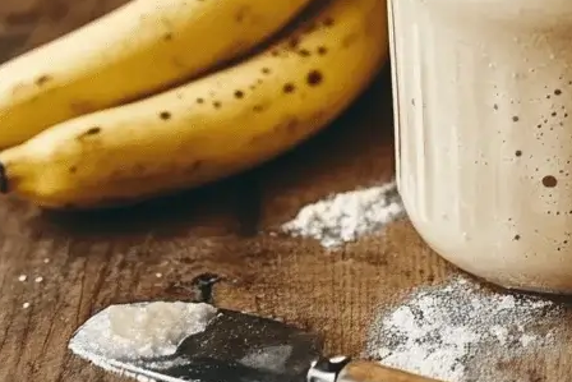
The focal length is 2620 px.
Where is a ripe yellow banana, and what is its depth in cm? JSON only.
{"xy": [216, 107], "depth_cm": 73.1}
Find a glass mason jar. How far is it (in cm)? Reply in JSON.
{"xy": [568, 14], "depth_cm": 64.9}
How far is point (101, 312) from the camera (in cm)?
67.9
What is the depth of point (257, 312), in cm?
68.5
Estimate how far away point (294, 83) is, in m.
0.75
